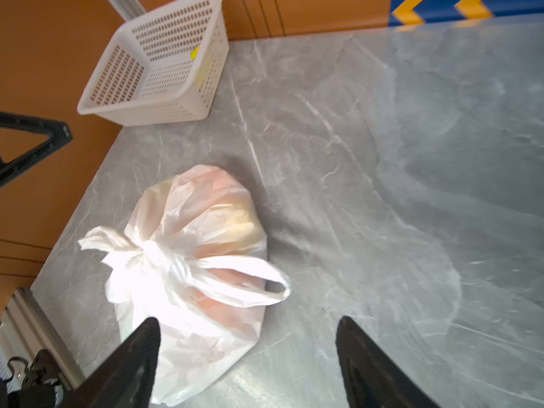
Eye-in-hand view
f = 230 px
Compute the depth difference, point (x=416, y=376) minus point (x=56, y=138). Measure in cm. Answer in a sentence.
The front-to-back separation from point (x=56, y=138) back to point (x=416, y=376) is 7.6 centimeters.
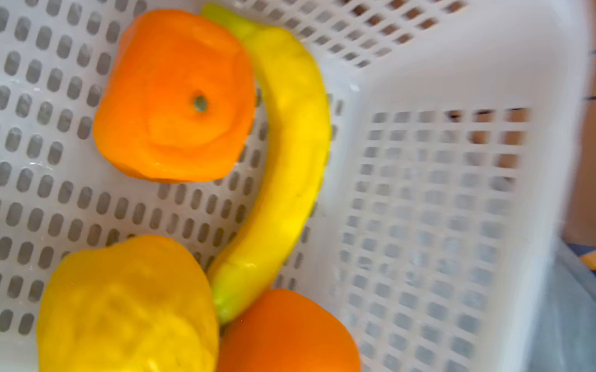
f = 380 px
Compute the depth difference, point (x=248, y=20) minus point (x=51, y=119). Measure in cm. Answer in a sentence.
The front-to-back separation from point (x=51, y=119) back to point (x=248, y=20) is 4.3 centimeters.
